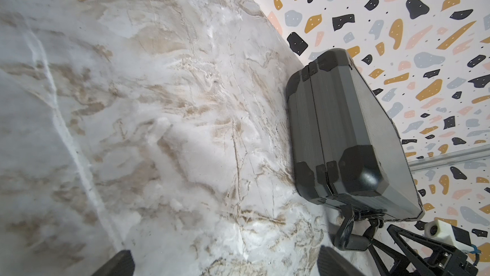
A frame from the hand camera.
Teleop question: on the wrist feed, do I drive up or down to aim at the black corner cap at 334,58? That's a move up.
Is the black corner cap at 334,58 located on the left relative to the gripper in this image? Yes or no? no
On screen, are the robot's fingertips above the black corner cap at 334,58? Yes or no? No.
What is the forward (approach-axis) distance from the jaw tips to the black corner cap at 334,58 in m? Close to 0.242 metres.
